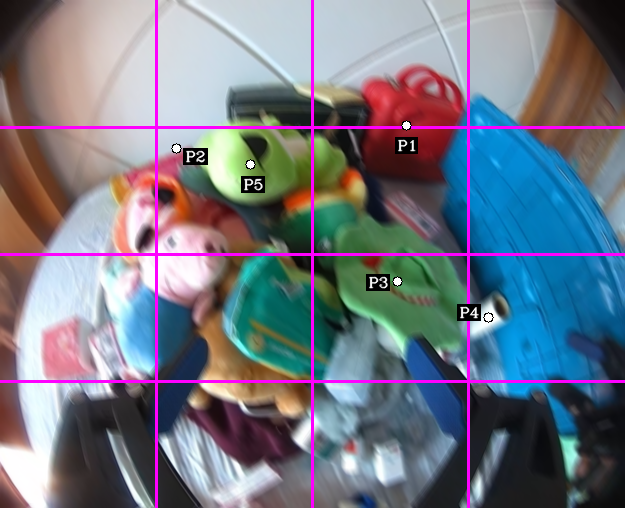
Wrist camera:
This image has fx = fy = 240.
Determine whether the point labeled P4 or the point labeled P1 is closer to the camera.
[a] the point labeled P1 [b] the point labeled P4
b
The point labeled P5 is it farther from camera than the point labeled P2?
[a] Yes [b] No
b
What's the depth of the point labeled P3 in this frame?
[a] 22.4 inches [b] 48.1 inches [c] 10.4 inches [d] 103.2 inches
c
